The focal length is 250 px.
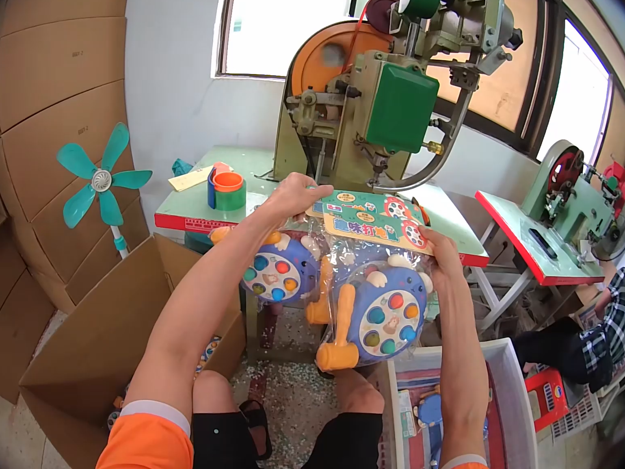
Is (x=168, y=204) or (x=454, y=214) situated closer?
(x=168, y=204)

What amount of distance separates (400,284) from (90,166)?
37.85 inches

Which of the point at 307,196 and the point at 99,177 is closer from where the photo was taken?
the point at 307,196

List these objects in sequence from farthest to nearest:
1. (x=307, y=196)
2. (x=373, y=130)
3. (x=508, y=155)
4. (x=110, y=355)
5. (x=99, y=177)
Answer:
(x=508, y=155) → (x=99, y=177) → (x=110, y=355) → (x=307, y=196) → (x=373, y=130)

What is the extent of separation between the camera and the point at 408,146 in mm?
352

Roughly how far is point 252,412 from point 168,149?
1287mm

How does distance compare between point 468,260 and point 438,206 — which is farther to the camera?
point 438,206

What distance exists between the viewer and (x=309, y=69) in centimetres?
56.1

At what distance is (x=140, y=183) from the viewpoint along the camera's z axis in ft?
2.595

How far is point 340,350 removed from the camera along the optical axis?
1.050ft

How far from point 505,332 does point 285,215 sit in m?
1.560

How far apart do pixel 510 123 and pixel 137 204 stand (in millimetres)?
2109

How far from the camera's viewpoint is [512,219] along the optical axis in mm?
770

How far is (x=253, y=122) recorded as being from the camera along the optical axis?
0.985 meters

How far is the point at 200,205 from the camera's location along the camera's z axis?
2.021ft

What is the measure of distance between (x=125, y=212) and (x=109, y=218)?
0.377 m

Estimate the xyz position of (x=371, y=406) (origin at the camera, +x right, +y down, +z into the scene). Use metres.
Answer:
(0.134, 0.379, 0.448)

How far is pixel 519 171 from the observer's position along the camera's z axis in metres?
0.967

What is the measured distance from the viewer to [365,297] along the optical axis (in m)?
0.353

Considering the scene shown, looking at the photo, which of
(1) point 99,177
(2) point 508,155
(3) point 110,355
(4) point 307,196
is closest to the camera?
(4) point 307,196

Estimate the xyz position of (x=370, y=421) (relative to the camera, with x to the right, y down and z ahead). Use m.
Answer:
(0.138, 0.431, 0.447)

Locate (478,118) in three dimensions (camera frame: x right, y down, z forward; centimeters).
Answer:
(83.0, -57.5, 94.6)

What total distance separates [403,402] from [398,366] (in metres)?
0.280
